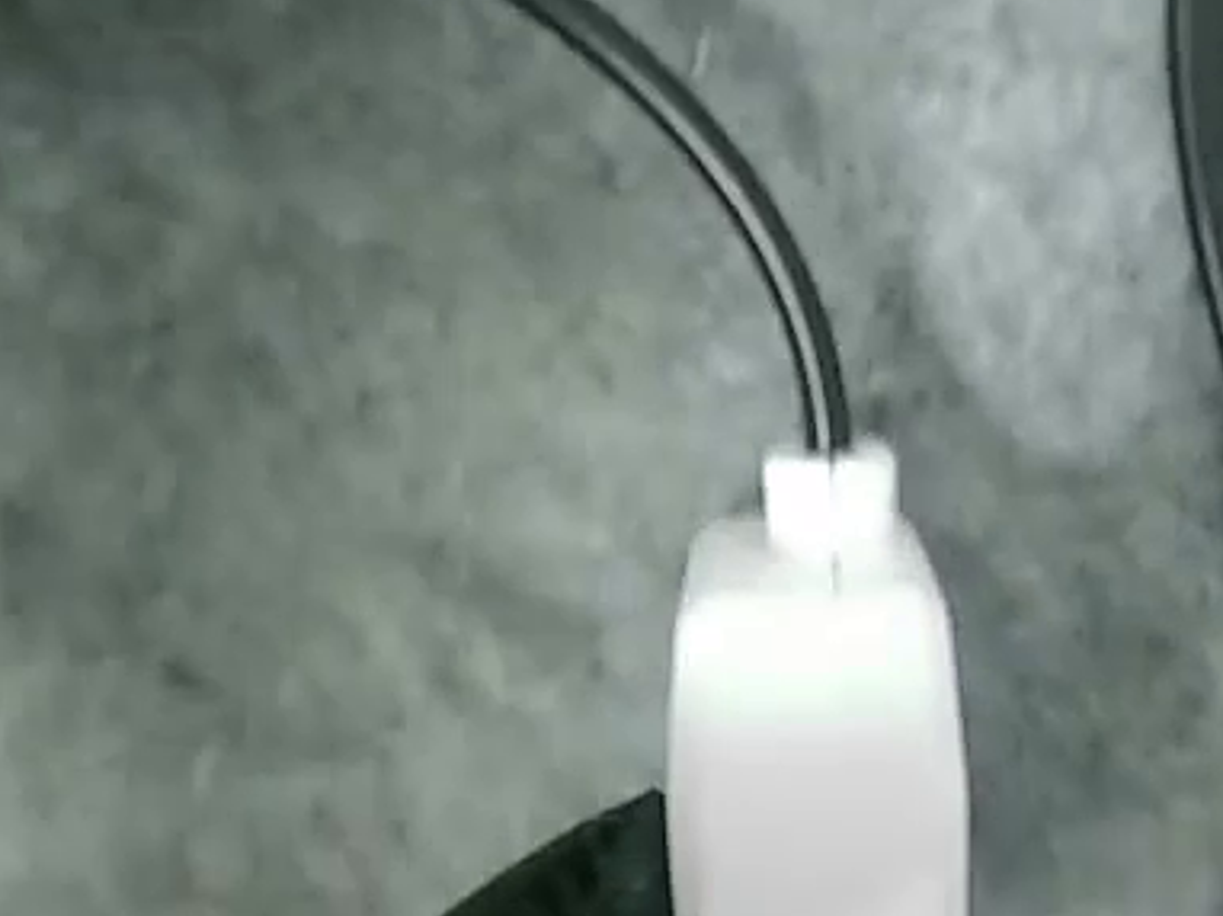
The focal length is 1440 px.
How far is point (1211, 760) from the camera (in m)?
0.13
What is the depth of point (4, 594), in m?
0.12
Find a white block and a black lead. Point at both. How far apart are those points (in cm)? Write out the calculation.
White block: pixel (821, 872), depth ≈ 10.2 cm
Black lead: pixel (699, 152), depth ≈ 10.1 cm
Offset in the image plane ≈ 5.1 cm
Depth offset = 10.2 - 10.1 = 0.1 cm
Distance = √(offset in the image plane² + depth offset²) = √(5.1² + 0.1²) = 5.1 cm
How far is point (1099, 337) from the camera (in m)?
0.11
